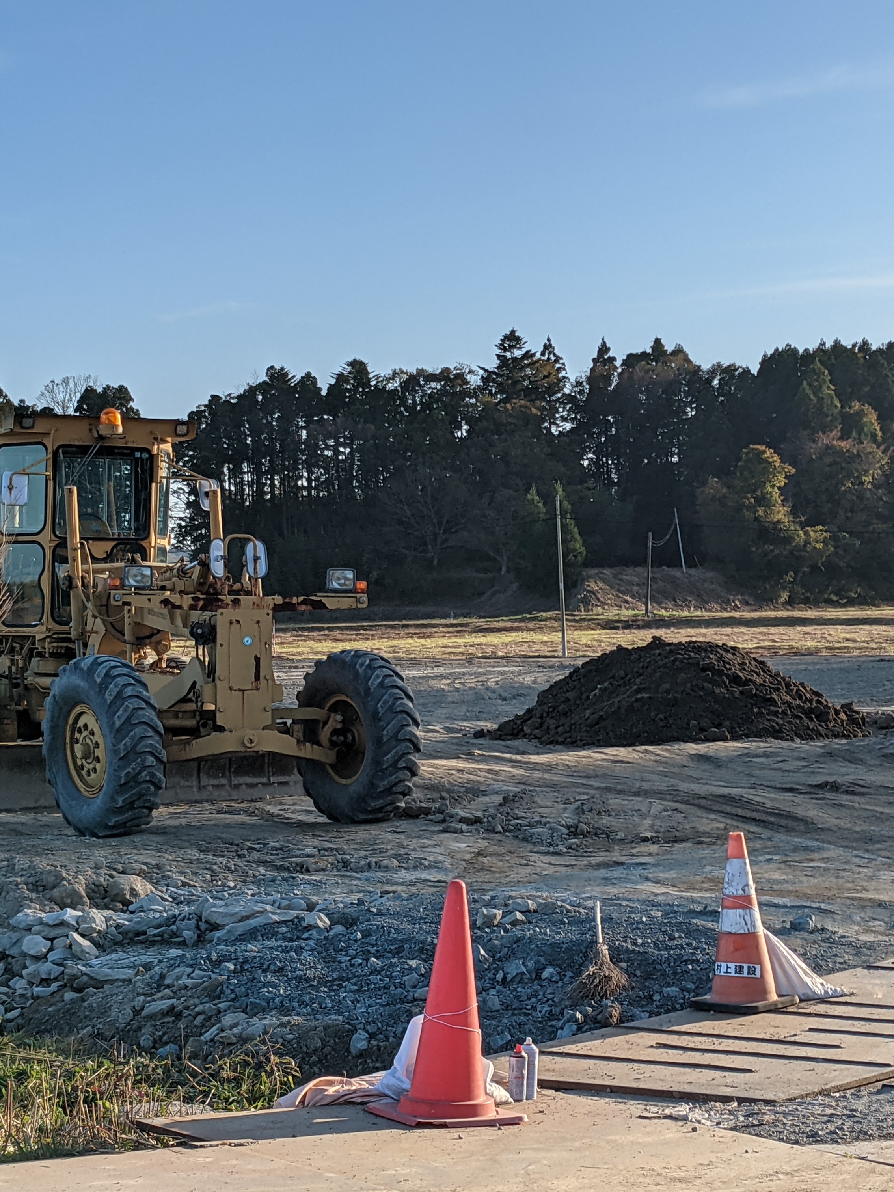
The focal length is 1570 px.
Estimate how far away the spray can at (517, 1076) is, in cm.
532.0
